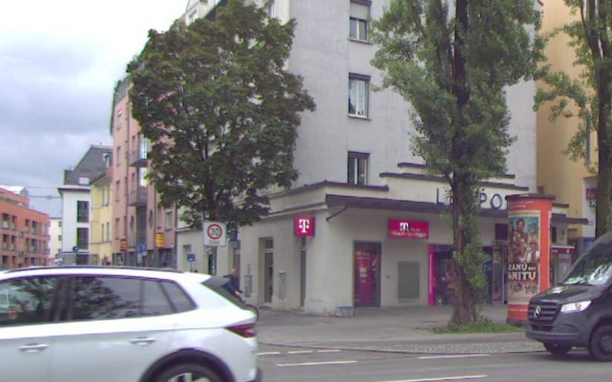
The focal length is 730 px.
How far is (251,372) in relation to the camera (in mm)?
7288

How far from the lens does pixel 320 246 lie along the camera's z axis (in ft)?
90.5

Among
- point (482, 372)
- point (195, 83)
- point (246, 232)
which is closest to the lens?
point (482, 372)

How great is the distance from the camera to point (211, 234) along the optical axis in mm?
26451

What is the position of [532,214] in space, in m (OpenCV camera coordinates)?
(6.96, 0.66, 21.89)

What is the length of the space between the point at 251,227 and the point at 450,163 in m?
15.6

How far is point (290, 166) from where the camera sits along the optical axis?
27419 millimetres

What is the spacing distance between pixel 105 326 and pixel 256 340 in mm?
1371

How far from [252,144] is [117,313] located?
19506mm

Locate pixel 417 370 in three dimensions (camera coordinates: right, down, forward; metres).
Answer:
(1.77, 2.74, 11.39)

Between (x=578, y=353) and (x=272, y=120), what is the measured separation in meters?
15.4

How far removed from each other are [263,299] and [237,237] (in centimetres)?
2875

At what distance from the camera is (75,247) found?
7470 cm

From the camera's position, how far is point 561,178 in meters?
38.0

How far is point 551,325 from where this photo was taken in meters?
13.7

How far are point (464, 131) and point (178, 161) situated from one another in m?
11.0

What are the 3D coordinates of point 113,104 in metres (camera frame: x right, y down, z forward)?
(-16.40, -7.09, 67.44)

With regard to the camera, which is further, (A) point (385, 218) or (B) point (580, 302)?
(A) point (385, 218)

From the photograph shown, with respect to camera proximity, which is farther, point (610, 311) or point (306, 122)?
point (306, 122)

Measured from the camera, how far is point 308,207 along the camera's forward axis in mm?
28701

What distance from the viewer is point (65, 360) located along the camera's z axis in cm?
663

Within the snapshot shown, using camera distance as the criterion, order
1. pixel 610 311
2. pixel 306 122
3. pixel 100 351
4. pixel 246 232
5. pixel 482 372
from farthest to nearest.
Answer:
1. pixel 246 232
2. pixel 306 122
3. pixel 610 311
4. pixel 482 372
5. pixel 100 351
